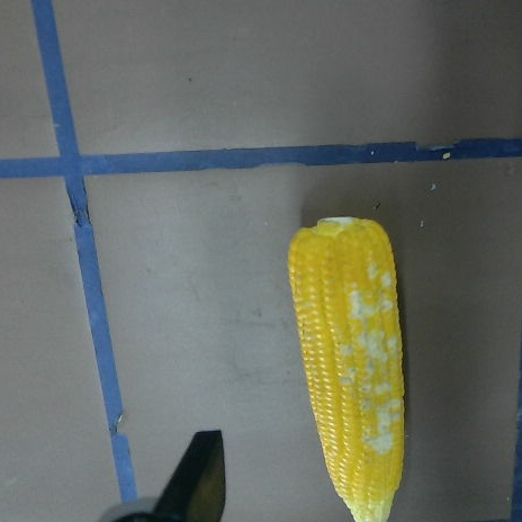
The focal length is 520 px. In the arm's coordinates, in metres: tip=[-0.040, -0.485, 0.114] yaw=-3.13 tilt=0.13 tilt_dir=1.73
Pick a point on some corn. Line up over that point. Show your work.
Corn: pixel (341, 266)
Going straight down, the gripper lands at: (362, 333)
Gap right in the image ≈ -0.009 m
Gap up in the image ≈ 0.032 m
Image right, in the arm's axes = (cos(yaw), sin(yaw)) = (cos(-3.13), sin(-3.13)) = (-1.000, -0.012)
Image up, in the arm's axes = (-sin(yaw), cos(yaw)) = (0.012, -1.000)
Move = gap right * image right + gap up * image up = -0.009 * (-1.000, -0.012) + 0.032 * (0.012, -1.000) = (0.009, -0.032) m
Goal = tip + move = (-0.040, -0.485) + (0.009, -0.032) = (-0.031, -0.517) m
Distance to move = sqrt(0.009^2 + (-0.032)^2) = 0.033 m
Lined up before moving (within 0.02 m)? 0.033 >= 0.02, so no
